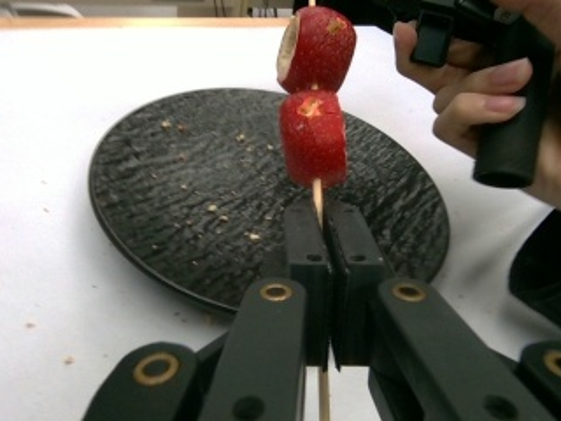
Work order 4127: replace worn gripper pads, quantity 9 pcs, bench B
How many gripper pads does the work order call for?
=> The work order calls for 9 pcs.
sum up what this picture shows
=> A black gripper is holding a skewer of red-skinned chunks over a dark plate with crumbs on it, while a person's hand grips a black device nearby.
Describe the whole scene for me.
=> A black gripper holds a thin wooden skewer with red-skinned chunks on it, above a dark textured plate scattered with crumbs. The plate sits on a white surface. At the upper right, a hand is holding a black device.
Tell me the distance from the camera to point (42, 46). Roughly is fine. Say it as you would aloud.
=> three hundred thirty-nine millimetres
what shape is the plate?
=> Round, like a disc
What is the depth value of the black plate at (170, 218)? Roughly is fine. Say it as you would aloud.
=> one hundred ninety-five millimetres
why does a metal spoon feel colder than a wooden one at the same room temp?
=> Metal conducts heat away from your skin faster than wood does, so it feels colder.
